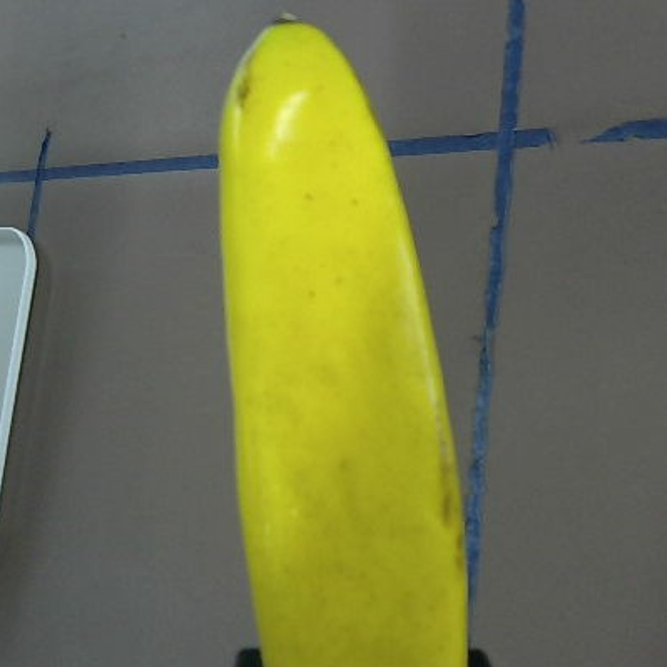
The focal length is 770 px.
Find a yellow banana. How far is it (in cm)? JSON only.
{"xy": [346, 460], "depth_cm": 11.6}
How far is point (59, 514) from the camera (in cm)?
57.1
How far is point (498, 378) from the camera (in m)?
0.402
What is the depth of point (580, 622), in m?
0.362
